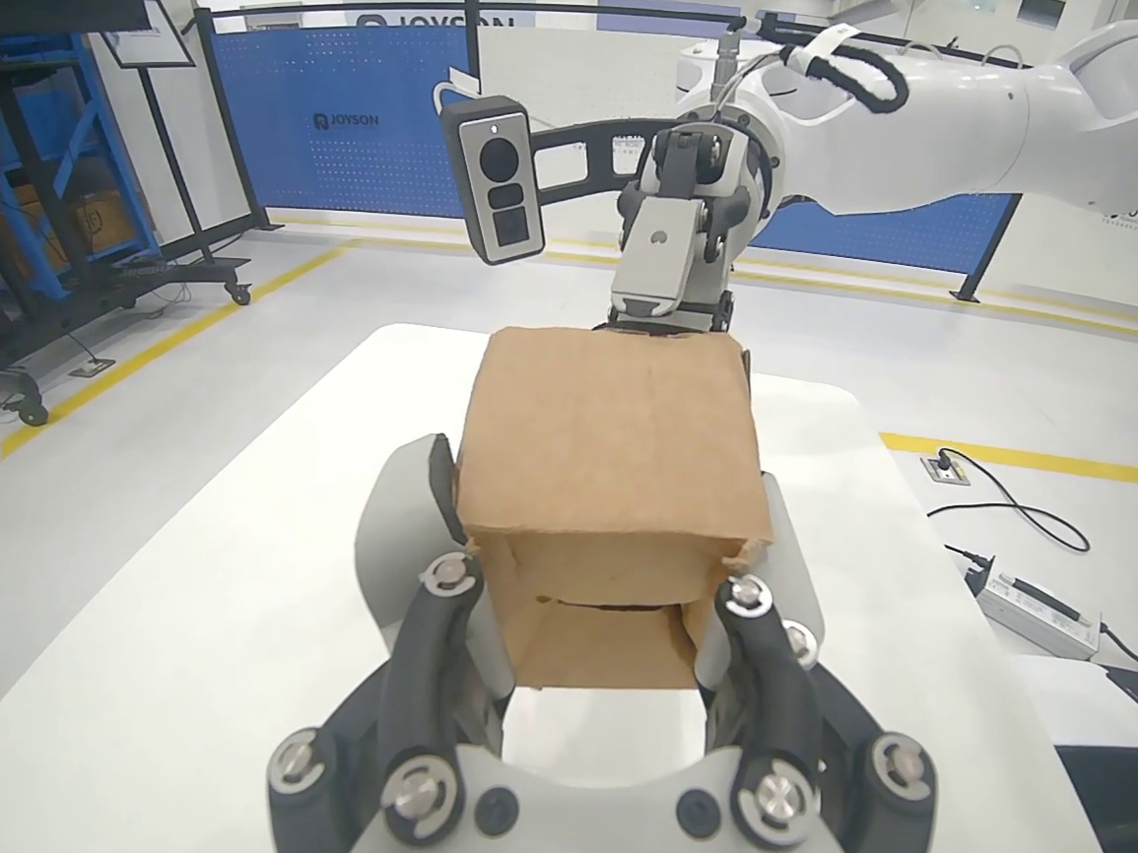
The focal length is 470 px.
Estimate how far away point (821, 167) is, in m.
0.263
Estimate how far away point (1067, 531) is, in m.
1.304
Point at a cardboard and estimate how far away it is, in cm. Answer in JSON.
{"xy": [611, 494], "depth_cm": 9.8}
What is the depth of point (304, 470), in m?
0.380
